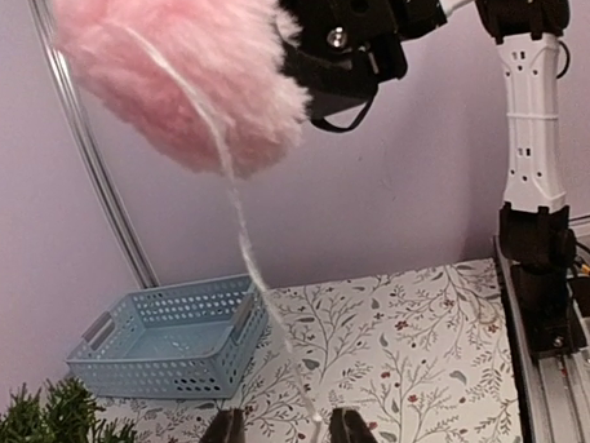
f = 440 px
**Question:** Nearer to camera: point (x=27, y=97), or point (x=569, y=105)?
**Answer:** point (x=569, y=105)

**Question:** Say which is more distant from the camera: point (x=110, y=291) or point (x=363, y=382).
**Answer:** point (x=110, y=291)

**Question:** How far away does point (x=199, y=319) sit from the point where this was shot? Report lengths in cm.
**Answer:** 75.5

